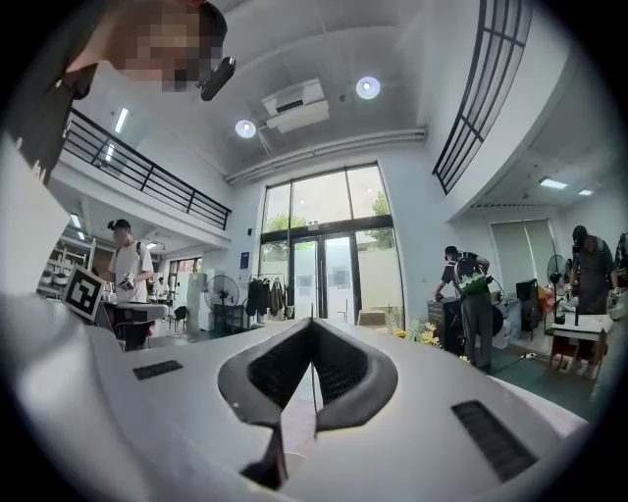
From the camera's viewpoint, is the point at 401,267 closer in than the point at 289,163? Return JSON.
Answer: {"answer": true}
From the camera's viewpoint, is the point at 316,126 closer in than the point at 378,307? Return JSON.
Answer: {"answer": false}
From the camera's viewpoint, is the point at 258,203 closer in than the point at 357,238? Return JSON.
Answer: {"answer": false}
